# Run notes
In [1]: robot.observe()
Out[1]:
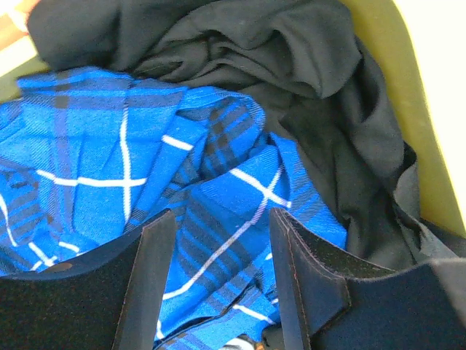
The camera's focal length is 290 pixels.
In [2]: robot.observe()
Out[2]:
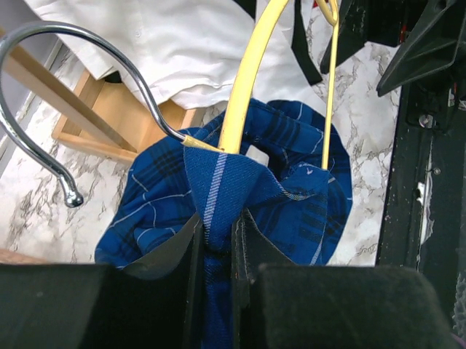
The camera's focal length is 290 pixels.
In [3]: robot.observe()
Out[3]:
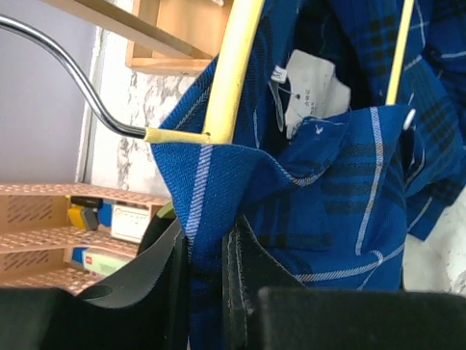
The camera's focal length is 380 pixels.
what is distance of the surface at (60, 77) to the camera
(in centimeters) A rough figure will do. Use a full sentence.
The camera sees the surface at (60, 77) at a depth of 68 centimetres.
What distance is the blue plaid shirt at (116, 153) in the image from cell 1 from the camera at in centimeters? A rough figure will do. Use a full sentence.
The distance between the lens and the blue plaid shirt at (116, 153) in the image from cell 1 is 16 centimetres.
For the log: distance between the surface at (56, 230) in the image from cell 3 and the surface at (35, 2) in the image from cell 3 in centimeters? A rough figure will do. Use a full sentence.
The vector from the surface at (56, 230) in the image from cell 3 to the surface at (35, 2) in the image from cell 3 has a length of 39 centimetres.
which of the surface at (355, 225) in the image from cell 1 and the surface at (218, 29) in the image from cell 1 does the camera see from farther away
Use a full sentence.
Comparing the surface at (218, 29) in the image from cell 1 and the surface at (355, 225) in the image from cell 1, the more distant object is the surface at (355, 225) in the image from cell 1.
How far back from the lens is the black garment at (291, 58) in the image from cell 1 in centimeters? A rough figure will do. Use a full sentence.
In camera coordinates, the black garment at (291, 58) in the image from cell 1 has a depth of 15 centimetres.
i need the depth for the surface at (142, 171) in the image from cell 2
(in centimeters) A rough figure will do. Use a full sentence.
The surface at (142, 171) in the image from cell 2 appears at a camera distance of 48 centimetres.
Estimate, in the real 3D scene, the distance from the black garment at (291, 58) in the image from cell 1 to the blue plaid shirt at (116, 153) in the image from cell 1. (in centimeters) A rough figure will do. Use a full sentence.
As the crow flies, the black garment at (291, 58) in the image from cell 1 to the blue plaid shirt at (116, 153) in the image from cell 1 is 11 centimetres.
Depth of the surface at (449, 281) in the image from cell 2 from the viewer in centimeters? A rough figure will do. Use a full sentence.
Measured from the camera, the surface at (449, 281) in the image from cell 2 is 46 centimetres away.
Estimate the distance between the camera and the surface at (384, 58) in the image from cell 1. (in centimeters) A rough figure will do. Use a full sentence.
Relative to the camera, the surface at (384, 58) in the image from cell 1 sits at a depth of 14 centimetres.
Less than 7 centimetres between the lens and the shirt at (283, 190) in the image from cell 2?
no
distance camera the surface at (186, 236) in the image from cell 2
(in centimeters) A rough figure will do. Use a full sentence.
The z-distance from the camera to the surface at (186, 236) in the image from cell 2 is 10 centimetres.
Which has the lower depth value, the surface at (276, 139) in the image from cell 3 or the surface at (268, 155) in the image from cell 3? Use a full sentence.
From the camera's viewpoint, the closer of the surface at (276, 139) in the image from cell 3 and the surface at (268, 155) in the image from cell 3 is the surface at (268, 155) in the image from cell 3.
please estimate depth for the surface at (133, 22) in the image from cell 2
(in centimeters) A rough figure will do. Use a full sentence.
The surface at (133, 22) in the image from cell 2 has a depth from the camera of 50 centimetres.
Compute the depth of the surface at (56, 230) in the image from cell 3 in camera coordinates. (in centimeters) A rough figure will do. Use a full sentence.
The surface at (56, 230) in the image from cell 3 is at a depth of 66 centimetres.
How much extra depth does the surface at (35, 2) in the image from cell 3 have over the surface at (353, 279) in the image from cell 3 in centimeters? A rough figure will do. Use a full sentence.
The surface at (35, 2) in the image from cell 3 is more remote from the camera than the surface at (353, 279) in the image from cell 3 by 43 centimetres.
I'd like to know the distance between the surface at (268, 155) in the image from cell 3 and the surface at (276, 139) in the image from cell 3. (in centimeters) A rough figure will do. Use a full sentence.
The vector from the surface at (268, 155) in the image from cell 3 to the surface at (276, 139) in the image from cell 3 has a length of 7 centimetres.
